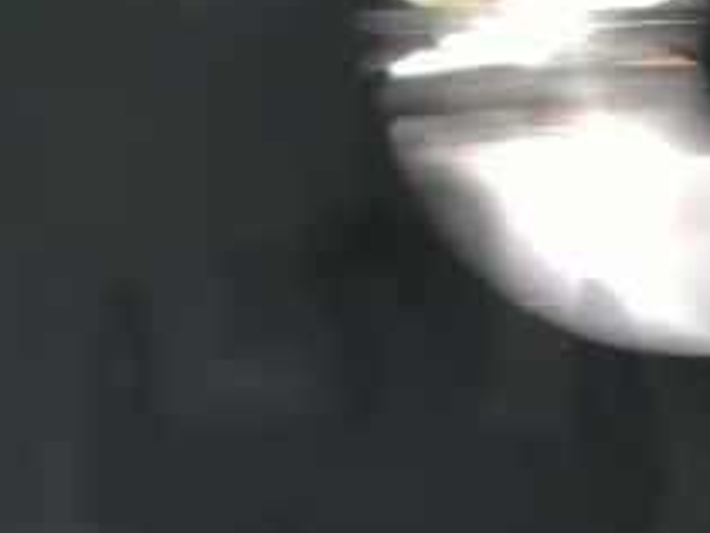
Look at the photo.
The plate @ (538, 218) lies at roughly 26.1 centimetres from the camera.
Pixel (514, 185) lies at roughly 26.0 centimetres from the camera.
The straight-line distance between pixel (511, 381) and the plate @ (538, 218) is 3.9 centimetres.
The camera sees pixel (225, 280) at a depth of 26.0 centimetres.
The depth of pixel (677, 341) is 26.5 centimetres.
The z-distance from the camera to pixel (660, 307) is 26.4 centimetres.
